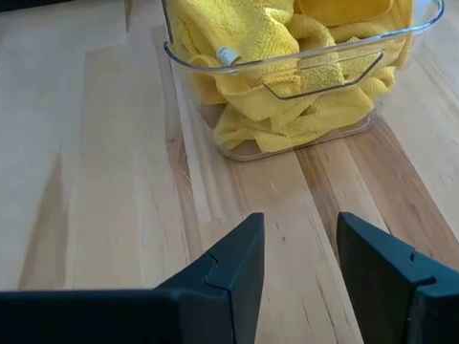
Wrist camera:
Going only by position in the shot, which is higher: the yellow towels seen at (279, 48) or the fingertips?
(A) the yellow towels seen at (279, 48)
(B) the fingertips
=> (A) the yellow towels seen at (279, 48)
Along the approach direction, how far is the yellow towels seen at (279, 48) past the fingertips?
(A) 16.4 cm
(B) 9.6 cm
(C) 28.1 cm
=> (B) 9.6 cm
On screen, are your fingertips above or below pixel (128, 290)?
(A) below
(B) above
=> (B) above
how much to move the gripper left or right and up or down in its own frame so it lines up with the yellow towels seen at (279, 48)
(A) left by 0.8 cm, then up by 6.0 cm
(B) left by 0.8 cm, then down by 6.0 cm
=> (A) left by 0.8 cm, then up by 6.0 cm
